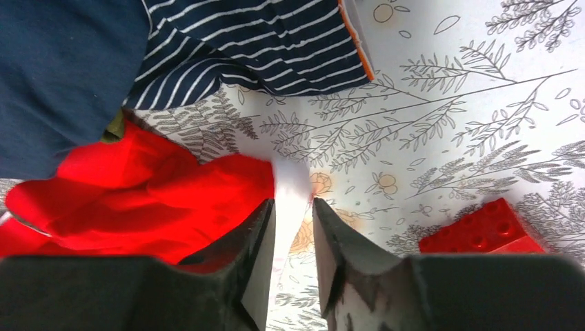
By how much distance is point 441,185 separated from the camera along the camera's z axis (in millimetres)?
187

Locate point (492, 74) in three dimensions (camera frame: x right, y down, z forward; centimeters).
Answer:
(9.7, -4.6, 14.6)

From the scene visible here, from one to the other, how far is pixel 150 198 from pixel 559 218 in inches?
10.48

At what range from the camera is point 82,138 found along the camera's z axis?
0.522 ft

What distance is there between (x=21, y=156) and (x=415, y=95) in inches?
8.50

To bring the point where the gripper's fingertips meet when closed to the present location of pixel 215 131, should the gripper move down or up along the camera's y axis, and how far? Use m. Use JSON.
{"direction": "up", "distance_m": 0.042}

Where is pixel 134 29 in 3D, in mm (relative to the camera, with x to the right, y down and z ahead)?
(-71, -61, 130)

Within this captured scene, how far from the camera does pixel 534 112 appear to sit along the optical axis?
0.503ft

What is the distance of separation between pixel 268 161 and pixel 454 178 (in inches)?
4.60

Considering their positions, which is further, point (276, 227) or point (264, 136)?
point (276, 227)

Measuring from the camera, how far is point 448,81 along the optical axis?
0.150 meters

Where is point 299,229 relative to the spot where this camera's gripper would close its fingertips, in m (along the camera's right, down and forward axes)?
(0.004, 0.028, 0.077)

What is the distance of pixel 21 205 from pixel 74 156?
0.071 m

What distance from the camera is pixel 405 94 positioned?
0.516 feet

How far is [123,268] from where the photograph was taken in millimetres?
33

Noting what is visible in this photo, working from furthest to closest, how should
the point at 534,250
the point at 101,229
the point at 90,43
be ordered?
the point at 101,229
the point at 534,250
the point at 90,43

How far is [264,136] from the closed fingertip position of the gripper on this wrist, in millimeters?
54

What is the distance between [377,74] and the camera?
0.153 metres

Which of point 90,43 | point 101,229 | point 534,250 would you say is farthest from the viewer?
point 101,229

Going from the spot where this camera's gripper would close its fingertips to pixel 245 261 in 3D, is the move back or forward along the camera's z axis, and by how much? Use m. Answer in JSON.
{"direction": "back", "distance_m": 0.074}

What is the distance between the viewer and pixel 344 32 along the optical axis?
111 millimetres

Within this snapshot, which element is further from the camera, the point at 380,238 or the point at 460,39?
the point at 380,238

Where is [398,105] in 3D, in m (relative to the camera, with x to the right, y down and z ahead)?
(0.056, -0.034, 0.161)

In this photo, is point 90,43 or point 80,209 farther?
point 80,209

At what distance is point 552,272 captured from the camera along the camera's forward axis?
0.032 m

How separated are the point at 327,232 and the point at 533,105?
0.442 ft

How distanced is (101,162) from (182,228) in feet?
0.216
